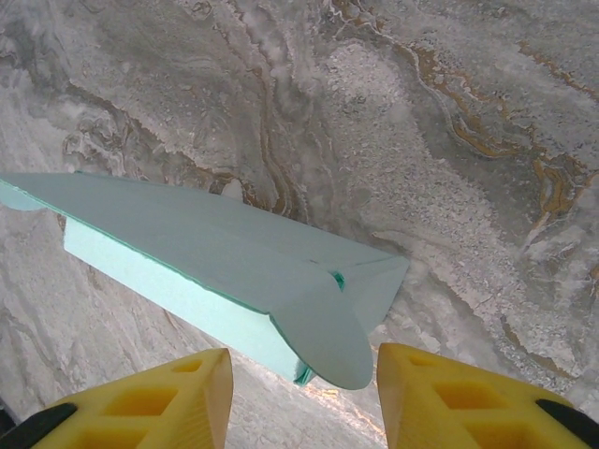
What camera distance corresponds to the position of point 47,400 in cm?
34.8

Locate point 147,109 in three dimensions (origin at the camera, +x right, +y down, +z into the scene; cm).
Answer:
(-13.5, -10.1, 32.0)

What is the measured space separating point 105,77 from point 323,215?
0.27 m

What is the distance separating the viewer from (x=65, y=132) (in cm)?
37.3

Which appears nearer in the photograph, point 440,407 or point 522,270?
point 440,407

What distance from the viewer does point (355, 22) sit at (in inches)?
9.37

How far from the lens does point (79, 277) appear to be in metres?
0.34

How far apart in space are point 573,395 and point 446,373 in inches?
5.84

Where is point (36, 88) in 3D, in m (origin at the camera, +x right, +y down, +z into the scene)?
(-0.294, -0.152, 0.403)

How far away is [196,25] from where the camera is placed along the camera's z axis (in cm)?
30.2

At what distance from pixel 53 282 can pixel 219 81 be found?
259 millimetres

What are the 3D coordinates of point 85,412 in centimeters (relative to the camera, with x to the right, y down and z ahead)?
(-3.7, 3.2, 6.3)

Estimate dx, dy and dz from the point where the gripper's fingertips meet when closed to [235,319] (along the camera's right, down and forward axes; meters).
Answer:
(-0.024, -0.002, 0.036)

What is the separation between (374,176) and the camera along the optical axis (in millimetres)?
223

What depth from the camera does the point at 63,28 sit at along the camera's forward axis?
1.281ft

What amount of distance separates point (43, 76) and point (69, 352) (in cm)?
29.8

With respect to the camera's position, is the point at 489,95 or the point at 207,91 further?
the point at 207,91

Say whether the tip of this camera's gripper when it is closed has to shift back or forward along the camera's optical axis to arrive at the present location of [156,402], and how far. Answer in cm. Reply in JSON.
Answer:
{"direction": "back", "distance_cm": 2.1}

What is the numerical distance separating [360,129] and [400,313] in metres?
0.12

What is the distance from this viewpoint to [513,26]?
0.20m

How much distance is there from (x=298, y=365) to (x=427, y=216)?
0.407 feet

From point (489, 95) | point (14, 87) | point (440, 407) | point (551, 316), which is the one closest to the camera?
point (440, 407)

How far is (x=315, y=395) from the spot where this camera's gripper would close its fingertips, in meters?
0.15

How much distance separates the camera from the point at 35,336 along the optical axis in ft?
1.20

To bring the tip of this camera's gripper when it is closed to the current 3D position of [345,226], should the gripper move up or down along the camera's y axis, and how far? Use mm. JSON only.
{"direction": "up", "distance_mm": 34}

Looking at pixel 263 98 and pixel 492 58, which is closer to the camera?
pixel 492 58

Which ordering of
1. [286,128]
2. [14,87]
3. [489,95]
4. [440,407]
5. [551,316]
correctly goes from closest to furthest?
[440,407] < [551,316] < [489,95] < [286,128] < [14,87]
